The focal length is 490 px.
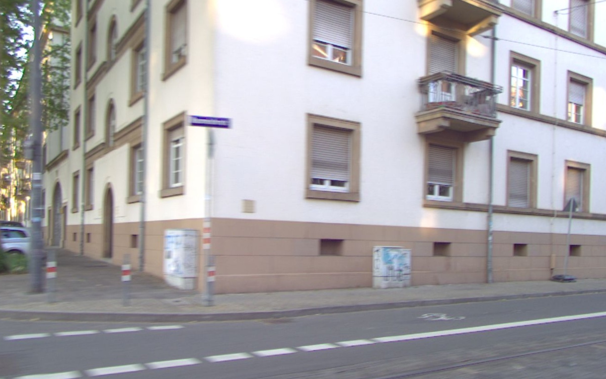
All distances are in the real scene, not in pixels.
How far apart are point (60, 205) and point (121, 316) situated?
22311 mm

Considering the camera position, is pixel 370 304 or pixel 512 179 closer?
pixel 370 304

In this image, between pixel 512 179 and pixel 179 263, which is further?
pixel 512 179

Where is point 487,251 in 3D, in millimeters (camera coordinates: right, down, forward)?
(5926, 1948, 16420)

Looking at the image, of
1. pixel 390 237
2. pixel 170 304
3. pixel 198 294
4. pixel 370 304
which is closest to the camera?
pixel 170 304

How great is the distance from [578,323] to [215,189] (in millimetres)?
7375

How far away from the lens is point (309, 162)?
1270cm

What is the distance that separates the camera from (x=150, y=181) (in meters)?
14.2

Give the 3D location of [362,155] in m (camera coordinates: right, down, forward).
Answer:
(1.58, -0.86, 13.56)

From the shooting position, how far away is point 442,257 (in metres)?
15.3

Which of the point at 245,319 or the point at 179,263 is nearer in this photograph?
the point at 245,319

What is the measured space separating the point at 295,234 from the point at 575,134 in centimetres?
1352

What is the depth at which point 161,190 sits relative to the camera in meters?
13.2

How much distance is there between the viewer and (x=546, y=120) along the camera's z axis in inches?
743

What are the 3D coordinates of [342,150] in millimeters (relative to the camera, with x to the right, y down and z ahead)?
(1032, -986, 13430)

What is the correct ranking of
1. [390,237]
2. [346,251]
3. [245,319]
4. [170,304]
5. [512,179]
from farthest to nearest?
[512,179] → [390,237] → [346,251] → [170,304] → [245,319]

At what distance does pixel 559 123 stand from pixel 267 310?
1498 centimetres

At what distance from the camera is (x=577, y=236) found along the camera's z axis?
1988 cm

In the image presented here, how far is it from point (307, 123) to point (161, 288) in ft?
17.5

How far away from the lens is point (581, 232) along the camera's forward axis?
20091 millimetres

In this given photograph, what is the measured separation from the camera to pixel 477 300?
458 inches

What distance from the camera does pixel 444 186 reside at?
16200 mm

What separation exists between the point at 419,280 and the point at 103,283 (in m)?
8.68
